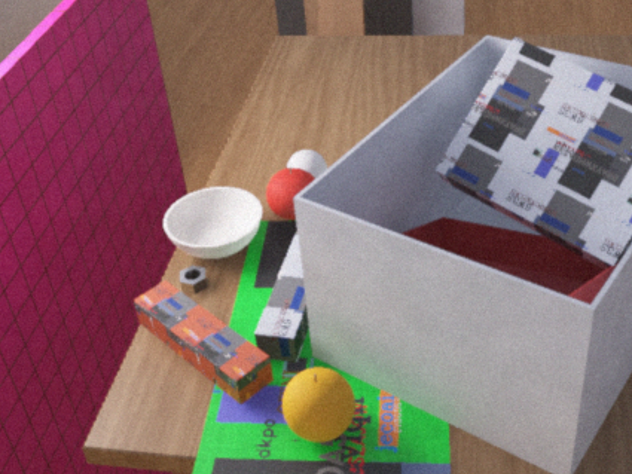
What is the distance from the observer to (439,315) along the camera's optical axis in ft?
2.615

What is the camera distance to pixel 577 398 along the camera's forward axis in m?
0.747

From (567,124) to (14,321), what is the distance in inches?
31.72

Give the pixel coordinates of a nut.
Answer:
(197, 278)

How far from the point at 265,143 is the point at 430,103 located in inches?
15.66

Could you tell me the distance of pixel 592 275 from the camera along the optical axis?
968mm

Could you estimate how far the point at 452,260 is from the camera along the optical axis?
0.745 metres

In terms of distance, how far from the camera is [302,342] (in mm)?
979

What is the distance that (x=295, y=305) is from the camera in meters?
0.979

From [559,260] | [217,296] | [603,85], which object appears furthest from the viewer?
[217,296]

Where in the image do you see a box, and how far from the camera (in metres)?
[567,152], 0.923 metres

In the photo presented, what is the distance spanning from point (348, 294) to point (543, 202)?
239 millimetres

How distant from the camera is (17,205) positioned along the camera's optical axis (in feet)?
4.007

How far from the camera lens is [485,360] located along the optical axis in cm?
79.2

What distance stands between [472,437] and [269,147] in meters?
0.610

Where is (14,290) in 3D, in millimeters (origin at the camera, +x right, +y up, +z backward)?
(-431, -76, -1227)

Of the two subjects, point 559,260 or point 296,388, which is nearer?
point 296,388

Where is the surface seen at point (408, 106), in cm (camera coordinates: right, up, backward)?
(10.3, 14.6, -95.3)
